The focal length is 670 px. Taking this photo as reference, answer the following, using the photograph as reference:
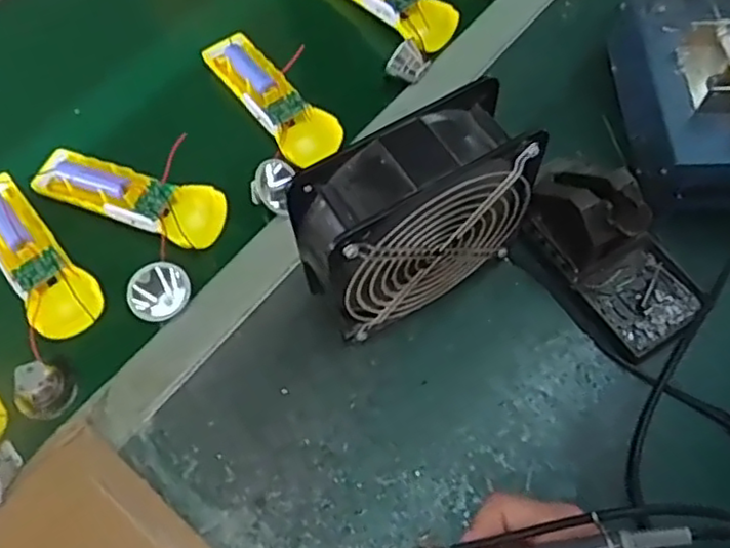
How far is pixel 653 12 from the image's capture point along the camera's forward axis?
479 millimetres

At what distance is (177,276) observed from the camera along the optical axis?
48.1 centimetres

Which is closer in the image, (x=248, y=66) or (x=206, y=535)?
(x=206, y=535)

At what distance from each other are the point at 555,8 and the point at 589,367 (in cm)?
32.4

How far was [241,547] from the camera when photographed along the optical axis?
1.338ft

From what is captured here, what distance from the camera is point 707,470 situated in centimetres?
42.0

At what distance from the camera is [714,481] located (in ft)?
1.377

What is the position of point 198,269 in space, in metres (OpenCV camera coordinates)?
(-0.131, -0.004, 0.525)

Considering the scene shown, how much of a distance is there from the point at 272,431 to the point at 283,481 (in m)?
0.035

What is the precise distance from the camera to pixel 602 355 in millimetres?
450

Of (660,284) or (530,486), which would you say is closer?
(530,486)

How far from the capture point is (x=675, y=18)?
0.478 metres

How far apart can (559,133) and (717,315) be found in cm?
20.1

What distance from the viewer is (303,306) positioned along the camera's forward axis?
1.613ft

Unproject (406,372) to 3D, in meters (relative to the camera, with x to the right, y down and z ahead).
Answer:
(0.028, 0.067, 0.459)

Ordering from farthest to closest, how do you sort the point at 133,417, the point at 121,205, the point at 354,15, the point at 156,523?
the point at 354,15 > the point at 121,205 > the point at 133,417 > the point at 156,523

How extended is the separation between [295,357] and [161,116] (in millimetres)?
304

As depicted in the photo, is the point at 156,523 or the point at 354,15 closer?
the point at 156,523

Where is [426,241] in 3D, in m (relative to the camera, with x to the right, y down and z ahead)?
(0.036, -0.019, 0.399)

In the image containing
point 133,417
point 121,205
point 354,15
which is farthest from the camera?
point 354,15

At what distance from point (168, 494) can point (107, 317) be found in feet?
0.449

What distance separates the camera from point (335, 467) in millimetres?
431

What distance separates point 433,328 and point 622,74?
0.823 ft
